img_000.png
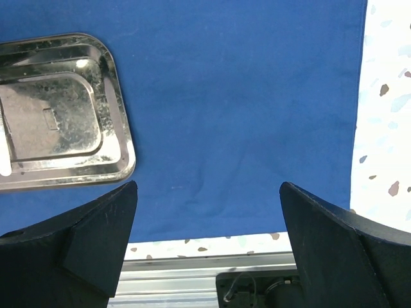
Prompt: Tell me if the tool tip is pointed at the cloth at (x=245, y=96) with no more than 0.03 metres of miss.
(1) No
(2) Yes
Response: 1

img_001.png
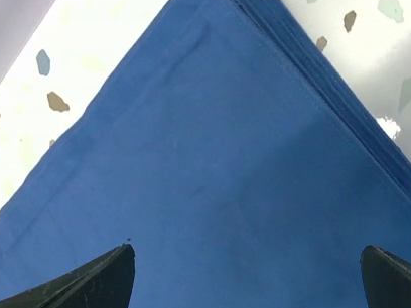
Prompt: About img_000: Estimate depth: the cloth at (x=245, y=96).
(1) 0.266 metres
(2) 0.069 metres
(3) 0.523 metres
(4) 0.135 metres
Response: 1

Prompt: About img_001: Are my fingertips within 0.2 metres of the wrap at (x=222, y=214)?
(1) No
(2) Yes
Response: 2

